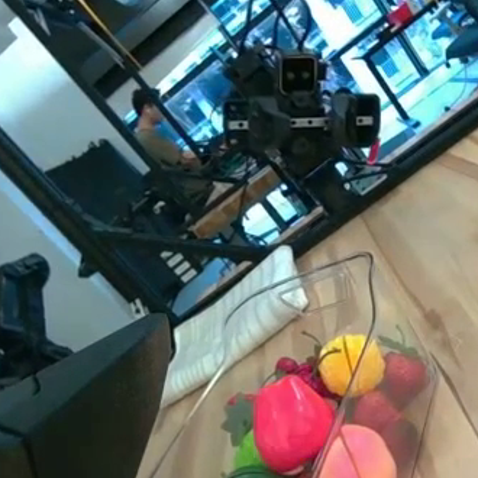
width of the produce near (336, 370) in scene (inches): 1.8
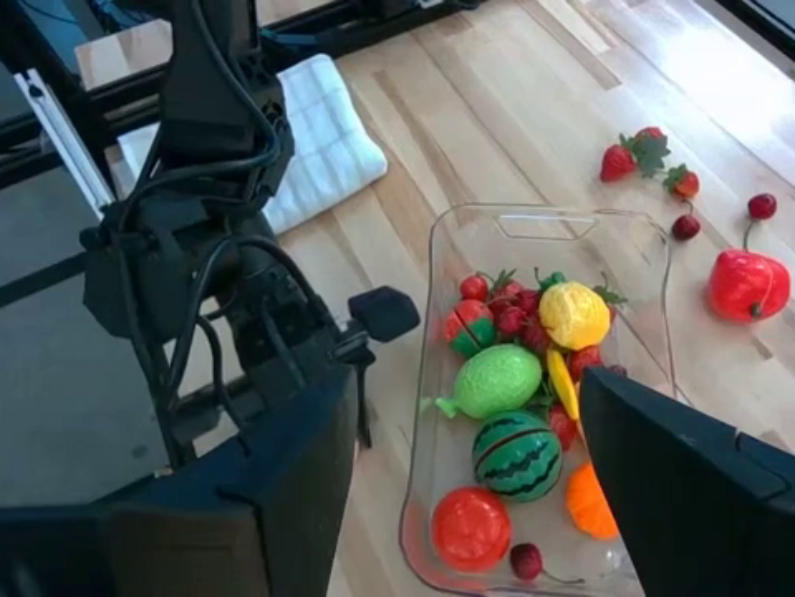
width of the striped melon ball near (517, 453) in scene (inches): 2.4
